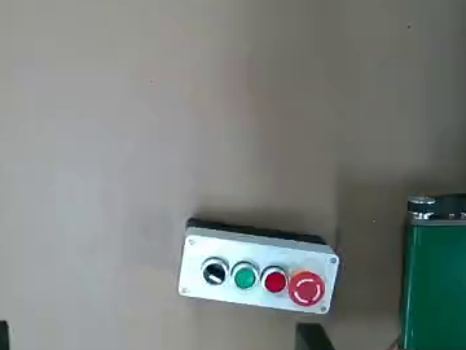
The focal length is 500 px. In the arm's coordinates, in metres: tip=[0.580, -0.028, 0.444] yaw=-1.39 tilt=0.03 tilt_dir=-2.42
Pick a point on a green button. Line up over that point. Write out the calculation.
Green button: at (245, 278)
Going straight down, the gripper lands at: (175, 155)
Offset right in the picture ~ 0.074 m
Offset up in the picture ~ -0.126 m
Picture right, in the arm's axes = (cos(yaw), sin(yaw)) = (cos(-1.39), sin(-1.39)) = (0.180, -0.984)
Picture up, in the arm's axes = (-sin(yaw), cos(yaw)) = (0.984, 0.180)
Move = offset right * picture right + offset up * picture up = 0.074 * (0.180, -0.984) + (-0.126) * (0.984, 0.180) = (-0.111, -0.095) m
Target = tip + move = (0.580, -0.028) + (-0.111, -0.095) = (0.469, -0.123) m
Distance to move = sqrt((-0.111)**2 + (-0.095)**2) = 0.146 m
Lined up before the move (within 0.02 m)? 0.146 >= 0.02, so no
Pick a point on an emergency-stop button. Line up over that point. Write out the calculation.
Emergency-stop button: at (304, 285)
Going straight down, the gripper lands at: (175, 155)
Offset right in the picture ~ 0.137 m
Offset up in the picture ~ -0.132 m
Picture right, in the arm's axes = (cos(yaw), sin(yaw)) = (cos(-1.39), sin(-1.39)) = (0.180, -0.984)
Picture up, in the arm's axes = (-sin(yaw), cos(yaw)) = (0.984, 0.180)
Move = offset right * picture right + offset up * picture up = 0.137 * (0.180, -0.984) + (-0.132) * (0.984, 0.180) = (-0.105, -0.159) m
Target = tip + move = (0.580, -0.028) + (-0.105, -0.159) = (0.475, -0.187) m
Distance to move = sqrt((-0.105)**2 + (-0.159)**2) = 0.191 m
Lined up before the move (within 0.02 m)? 0.191 >= 0.02, so no
